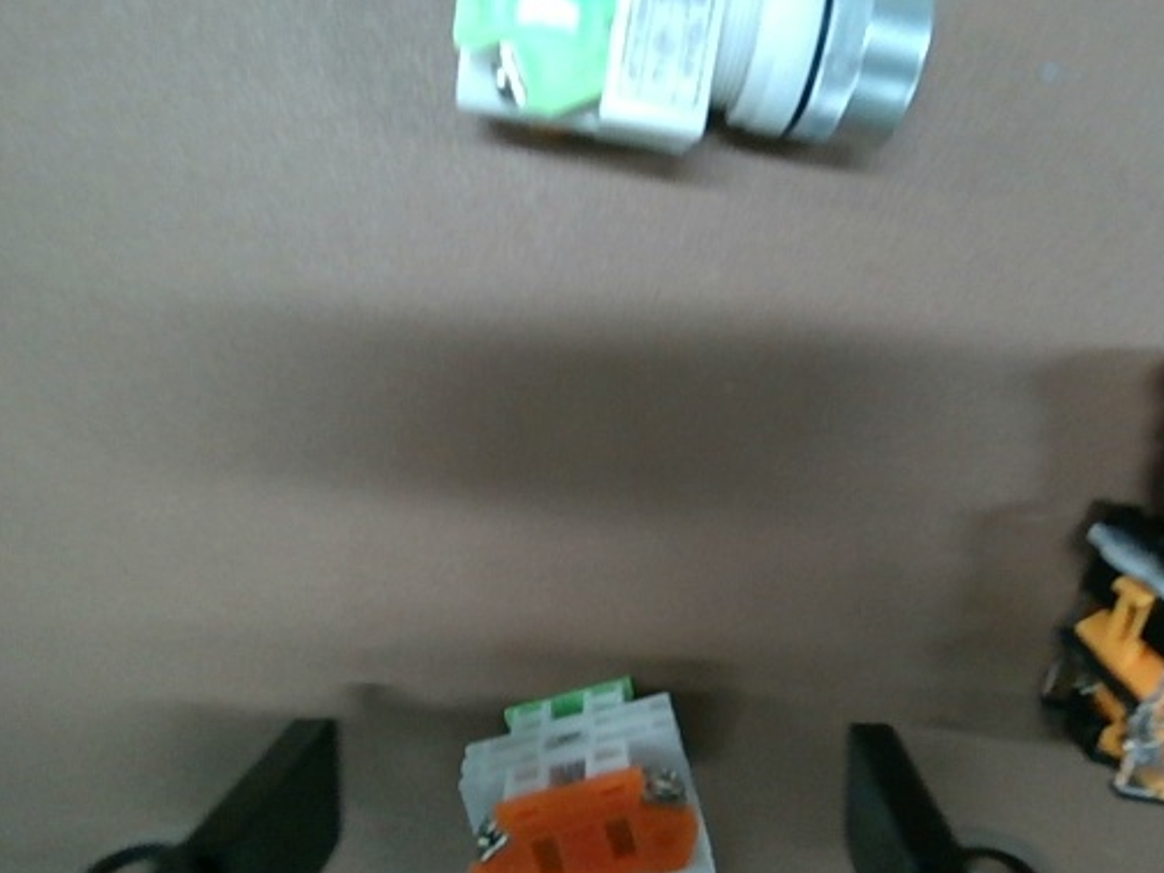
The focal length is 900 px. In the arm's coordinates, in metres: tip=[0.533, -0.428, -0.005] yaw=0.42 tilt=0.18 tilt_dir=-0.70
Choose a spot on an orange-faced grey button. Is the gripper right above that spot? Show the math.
Orange-faced grey button: at (586, 832)
Going straight down, the gripper lands at: (594, 745)
Gap right in the image ≈ -0.002 m
Gap up in the image ≈ -0.001 m
Image right, in the arm's axes = (cos(yaw), sin(yaw)) = (cos(0.42), sin(0.42)) = (0.913, 0.408)
Image up, in the arm's axes = (-sin(yaw), cos(yaw)) = (-0.408, 0.913)
Move = gap right * image right + gap up * image up = -0.002 * (0.913, 0.408) + (-0.001) * (-0.408, 0.913) = (-0.001, -0.002) m
Goal = tip + move = (0.533, -0.428) + (-0.001, -0.002) = (0.532, -0.430) m
Length of the move = sqrt((-0.001)^2 + (-0.002)^2) = 0.002 m
Lined up (within 0.02 m)? 0.002 < 0.02, so yes
